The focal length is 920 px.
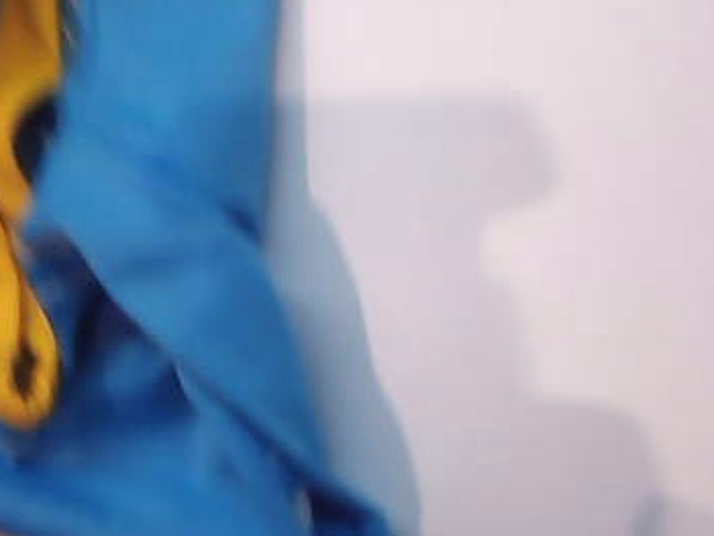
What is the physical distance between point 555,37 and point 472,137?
0.029 meters

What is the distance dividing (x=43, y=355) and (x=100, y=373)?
0.017m

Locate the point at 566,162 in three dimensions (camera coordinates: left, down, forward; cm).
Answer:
(-4.7, -2.4, 21.8)

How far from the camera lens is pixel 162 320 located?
0.658ft

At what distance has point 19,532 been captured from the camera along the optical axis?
0.242 metres

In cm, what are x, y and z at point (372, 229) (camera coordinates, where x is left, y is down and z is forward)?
(-0.4, -1.0, 23.1)

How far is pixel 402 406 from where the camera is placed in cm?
22.3

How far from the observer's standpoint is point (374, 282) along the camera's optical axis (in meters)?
0.229

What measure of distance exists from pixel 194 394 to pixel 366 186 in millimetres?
68

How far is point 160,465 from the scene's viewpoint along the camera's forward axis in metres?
0.238

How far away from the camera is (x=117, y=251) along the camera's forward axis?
0.670ft

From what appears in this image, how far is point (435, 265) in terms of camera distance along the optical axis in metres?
0.224

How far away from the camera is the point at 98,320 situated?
0.245m

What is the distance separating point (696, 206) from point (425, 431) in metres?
0.077

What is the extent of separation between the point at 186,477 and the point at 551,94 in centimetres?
12.9

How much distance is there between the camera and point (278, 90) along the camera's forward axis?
245mm

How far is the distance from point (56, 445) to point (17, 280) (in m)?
0.047

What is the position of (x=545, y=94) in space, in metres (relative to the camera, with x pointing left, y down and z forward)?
(-0.043, -0.040, 0.221)
